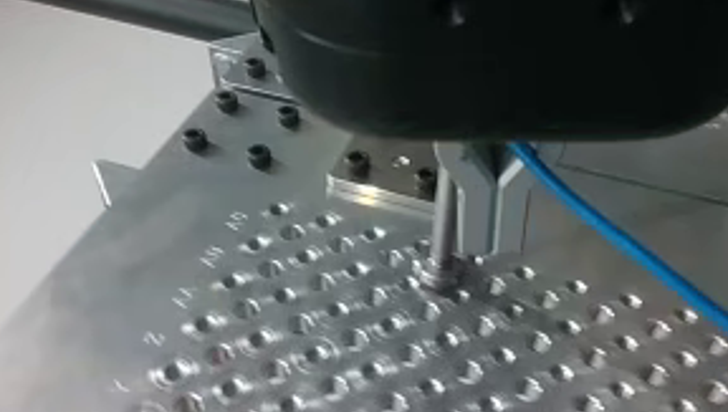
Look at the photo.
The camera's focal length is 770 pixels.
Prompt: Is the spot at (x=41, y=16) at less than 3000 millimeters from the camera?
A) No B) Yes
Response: B) Yes

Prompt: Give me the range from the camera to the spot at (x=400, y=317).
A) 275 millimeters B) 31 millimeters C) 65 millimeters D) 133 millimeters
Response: A) 275 millimeters

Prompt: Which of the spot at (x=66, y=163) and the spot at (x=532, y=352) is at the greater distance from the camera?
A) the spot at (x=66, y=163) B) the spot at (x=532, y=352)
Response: A) the spot at (x=66, y=163)

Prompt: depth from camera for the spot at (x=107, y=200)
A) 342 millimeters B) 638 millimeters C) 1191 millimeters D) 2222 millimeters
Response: A) 342 millimeters

